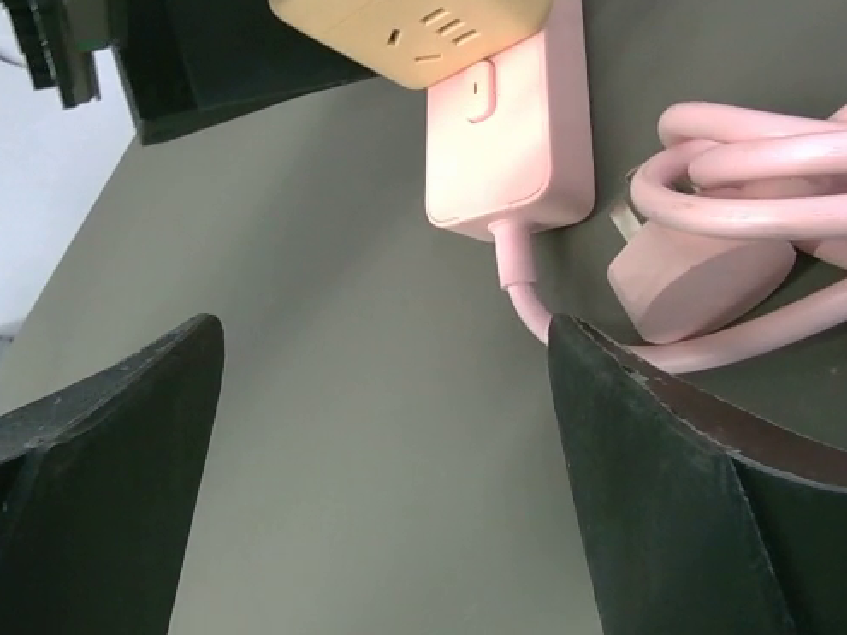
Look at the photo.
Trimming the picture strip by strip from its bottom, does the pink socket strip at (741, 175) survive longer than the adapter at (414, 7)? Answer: No
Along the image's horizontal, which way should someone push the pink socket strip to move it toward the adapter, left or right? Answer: Left
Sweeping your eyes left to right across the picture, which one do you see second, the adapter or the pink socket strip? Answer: The pink socket strip
